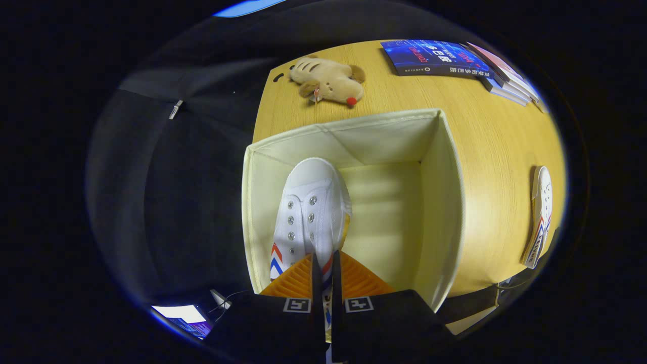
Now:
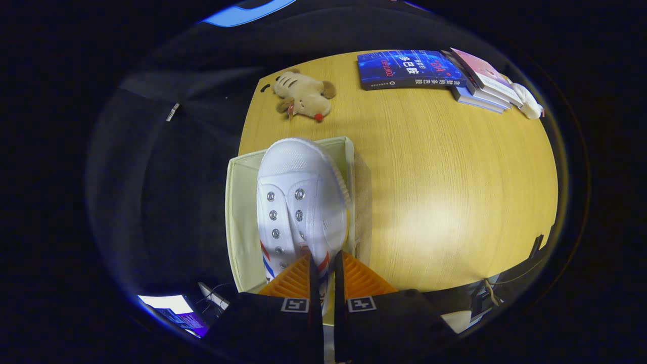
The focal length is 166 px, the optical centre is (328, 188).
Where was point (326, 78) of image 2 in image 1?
[352, 63]
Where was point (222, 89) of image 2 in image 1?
[229, 82]
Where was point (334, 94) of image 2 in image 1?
[364, 78]
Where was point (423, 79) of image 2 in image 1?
[457, 68]
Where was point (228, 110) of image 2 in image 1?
[237, 105]
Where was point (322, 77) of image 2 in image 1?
[346, 62]
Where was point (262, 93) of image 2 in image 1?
[275, 82]
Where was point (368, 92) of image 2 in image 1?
[401, 77]
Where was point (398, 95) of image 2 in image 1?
[434, 82]
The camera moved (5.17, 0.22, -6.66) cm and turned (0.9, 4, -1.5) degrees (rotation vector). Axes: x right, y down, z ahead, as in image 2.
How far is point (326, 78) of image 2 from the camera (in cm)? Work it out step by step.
Same point in image 1: (352, 63)
Lens distortion: too large to triangulate
Estimated depth ≈ 39.2 cm
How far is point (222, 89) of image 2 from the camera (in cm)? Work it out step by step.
Same point in image 1: (229, 82)
Lens distortion: too large to triangulate
Estimated depth ≈ 54.4 cm
